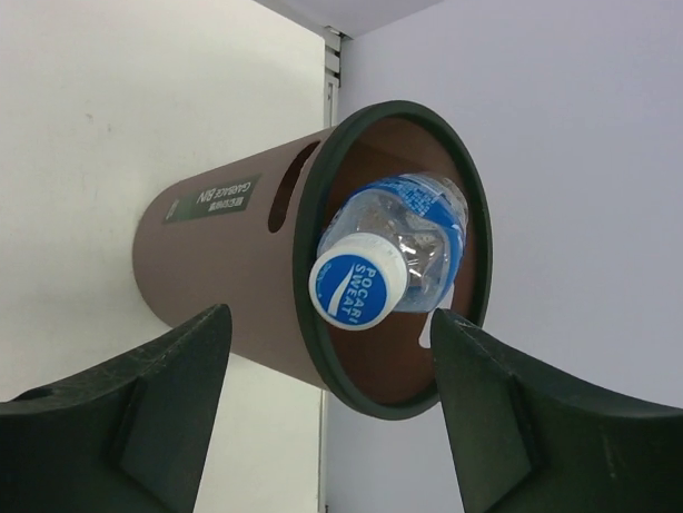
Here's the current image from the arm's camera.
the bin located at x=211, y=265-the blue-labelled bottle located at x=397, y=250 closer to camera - the blue-labelled bottle
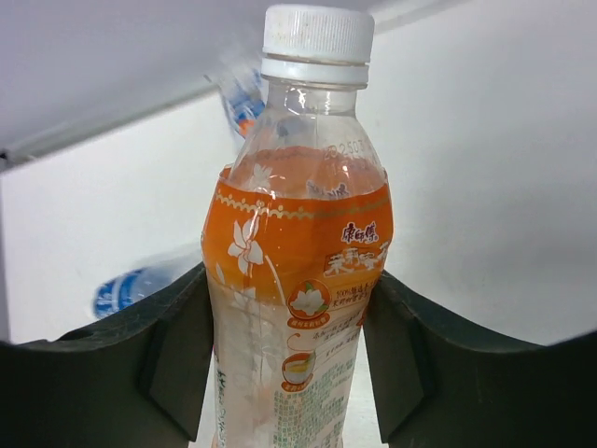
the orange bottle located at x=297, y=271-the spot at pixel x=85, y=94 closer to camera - the orange bottle located at x=297, y=271
